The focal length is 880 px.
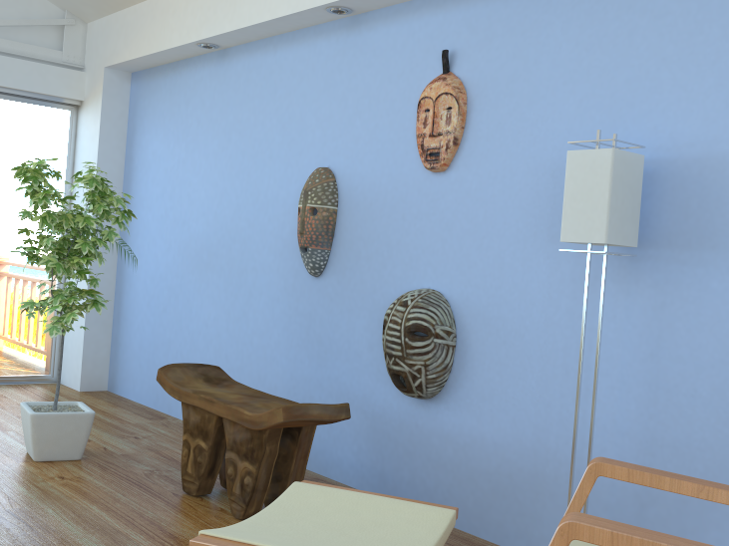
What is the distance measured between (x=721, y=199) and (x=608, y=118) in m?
0.52

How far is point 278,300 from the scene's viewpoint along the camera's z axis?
4.56 metres

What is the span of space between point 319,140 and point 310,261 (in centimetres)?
61

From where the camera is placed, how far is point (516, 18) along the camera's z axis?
3448mm

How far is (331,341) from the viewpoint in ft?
13.8

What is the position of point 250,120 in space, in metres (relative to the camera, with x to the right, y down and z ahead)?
(-0.63, -0.84, 4.84)

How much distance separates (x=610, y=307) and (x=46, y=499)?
2.27 m

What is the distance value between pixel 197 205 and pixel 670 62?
10.0ft

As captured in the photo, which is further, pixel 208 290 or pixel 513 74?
pixel 208 290

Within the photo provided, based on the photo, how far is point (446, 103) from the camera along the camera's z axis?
3652 mm

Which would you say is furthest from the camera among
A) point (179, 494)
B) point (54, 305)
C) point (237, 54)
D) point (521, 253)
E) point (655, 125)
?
point (237, 54)

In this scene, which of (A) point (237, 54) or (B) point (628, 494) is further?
(A) point (237, 54)

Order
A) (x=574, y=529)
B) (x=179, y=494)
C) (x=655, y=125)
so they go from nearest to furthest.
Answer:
(x=574, y=529)
(x=655, y=125)
(x=179, y=494)

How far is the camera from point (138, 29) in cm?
552

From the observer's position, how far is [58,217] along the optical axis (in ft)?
13.2

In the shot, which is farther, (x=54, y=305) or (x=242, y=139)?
(x=242, y=139)

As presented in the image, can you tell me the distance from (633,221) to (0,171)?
4.51 m

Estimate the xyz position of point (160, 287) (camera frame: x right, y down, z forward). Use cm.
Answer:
(-129, 9, 554)

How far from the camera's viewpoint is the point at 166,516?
337 centimetres

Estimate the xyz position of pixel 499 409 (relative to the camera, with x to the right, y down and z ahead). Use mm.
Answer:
(515, 521, 3420)

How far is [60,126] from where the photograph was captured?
6136 millimetres

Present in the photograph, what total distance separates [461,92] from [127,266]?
3.12 metres

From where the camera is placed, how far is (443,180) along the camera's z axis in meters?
3.70
